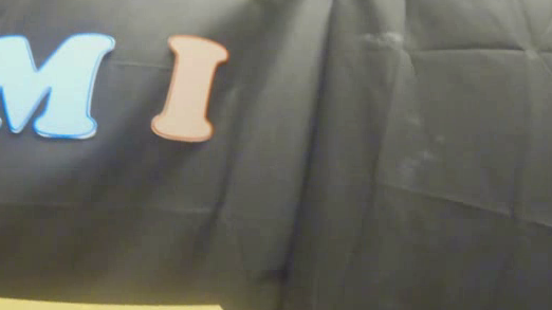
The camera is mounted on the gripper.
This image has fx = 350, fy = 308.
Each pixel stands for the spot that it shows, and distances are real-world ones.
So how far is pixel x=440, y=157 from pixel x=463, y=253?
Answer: They're about 24.1 centimeters apart.
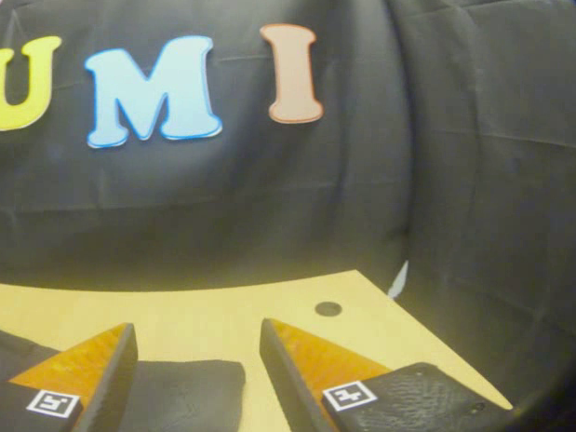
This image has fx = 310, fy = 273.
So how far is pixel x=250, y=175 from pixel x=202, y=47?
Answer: They're about 39.8 centimeters apart.
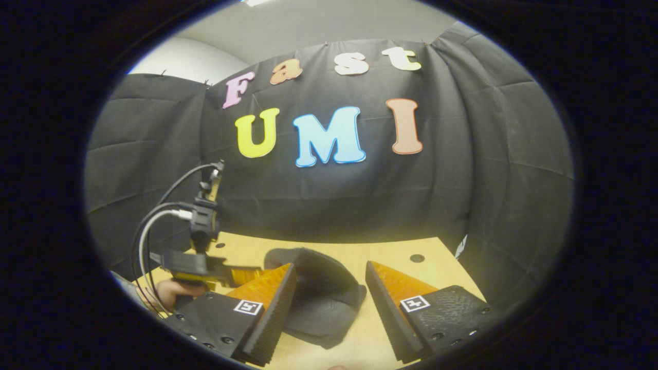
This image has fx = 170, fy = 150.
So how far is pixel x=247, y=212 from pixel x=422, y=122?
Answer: They're about 113.0 centimeters apart.
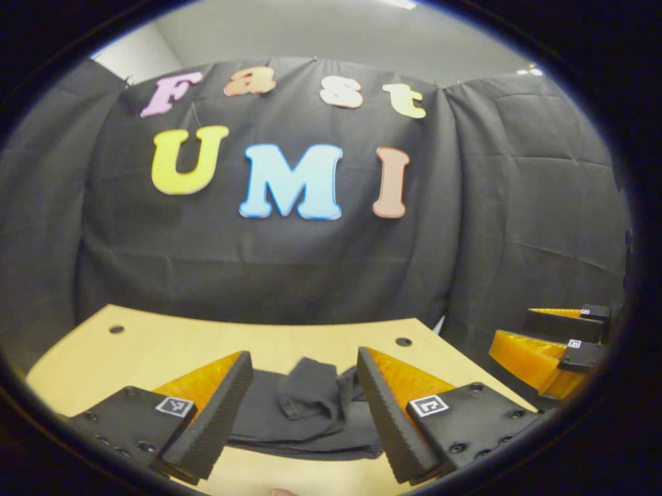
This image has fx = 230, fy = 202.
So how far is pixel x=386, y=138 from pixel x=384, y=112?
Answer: They're about 15.8 centimeters apart.
